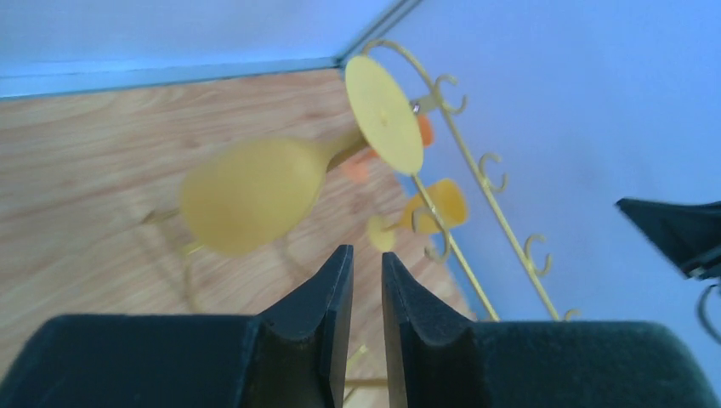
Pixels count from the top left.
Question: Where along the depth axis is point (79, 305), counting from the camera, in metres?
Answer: 0.349 metres

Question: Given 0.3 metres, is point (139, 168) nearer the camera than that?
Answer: no

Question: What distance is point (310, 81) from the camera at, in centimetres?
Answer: 71.6 centimetres

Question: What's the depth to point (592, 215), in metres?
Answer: 0.690 metres

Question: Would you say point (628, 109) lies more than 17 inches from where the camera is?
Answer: yes

